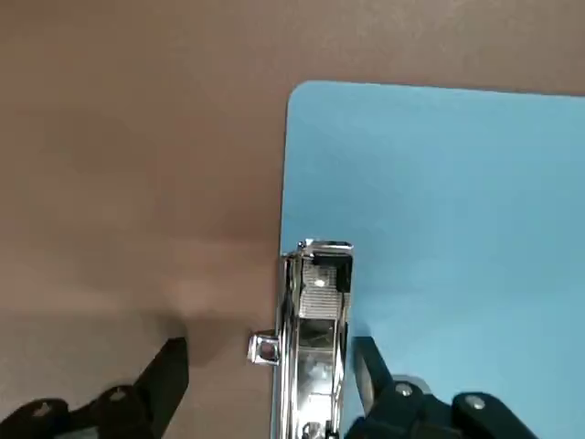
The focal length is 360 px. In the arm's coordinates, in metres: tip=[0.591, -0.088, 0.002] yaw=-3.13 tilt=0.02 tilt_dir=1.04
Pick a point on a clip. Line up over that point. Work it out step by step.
Clip: at (315, 344)
Where the gripper would land: (274, 345)
Error right in the image ~ 0.018 m
Error up in the image ~ 0.005 m
Image right, in the arm's axes = (cos(yaw), sin(yaw)) = (cos(-3.13), sin(-3.13)) = (-1.000, -0.012)
Image up, in the arm's axes = (-sin(yaw), cos(yaw)) = (0.012, -1.000)
Move = error right * image right + error up * image up = 0.018 * (-1.000, -0.012) + 0.005 * (0.012, -1.000) = (-0.018, -0.005) m
Target = tip + move = (0.591, -0.088) + (-0.018, -0.005) = (0.573, -0.093) m
Length of the move = sqrt((-0.018)**2 + (-0.005)**2) = 0.019 m
Lined up before the move (within 0.02 m)? 0.019 < 0.02, so yes
